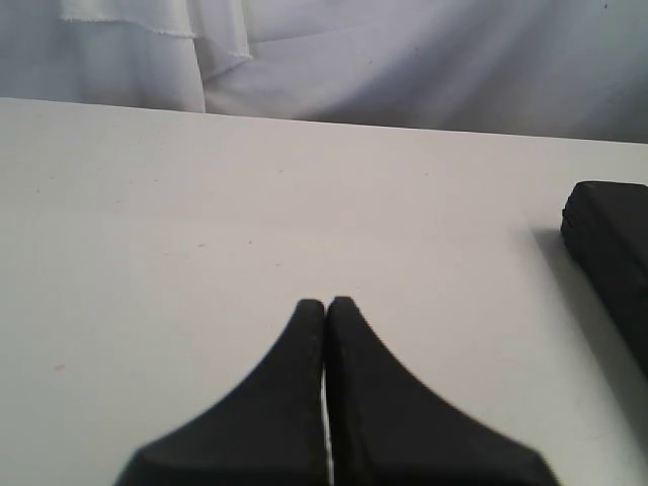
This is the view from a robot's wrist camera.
Work out how far the case at (613, 244) is from the camera's viewpoint.
It's roughly 37.8 cm from the lens.

Work out how far the point at (350, 178) is from the camera's viewpoint.
It's roughly 54.7 cm from the lens.

Work out how far the point at (326, 271) is from the camera's viewpoint.
It's roughly 41.3 cm from the lens.

Work out how far the point at (252, 401) is from the camera's viewpoint.
It's roughly 7.2 cm from the lens.

Work out how far the point at (126, 147) is from the camera's viewpoint.
It's roughly 58.8 cm from the lens.

